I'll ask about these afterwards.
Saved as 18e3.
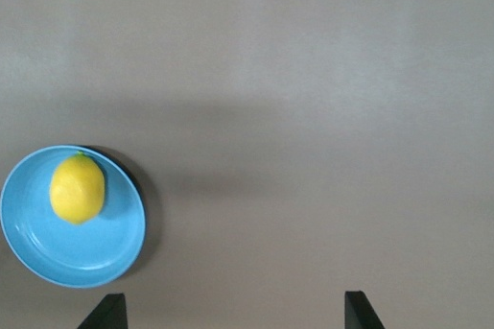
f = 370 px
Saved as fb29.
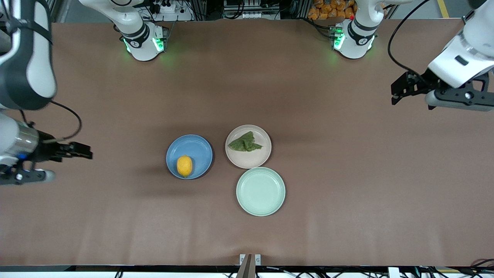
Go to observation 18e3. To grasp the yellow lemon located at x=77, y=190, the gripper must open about 7.5 cm.
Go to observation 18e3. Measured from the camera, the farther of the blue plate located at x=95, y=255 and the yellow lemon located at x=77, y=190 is the blue plate.
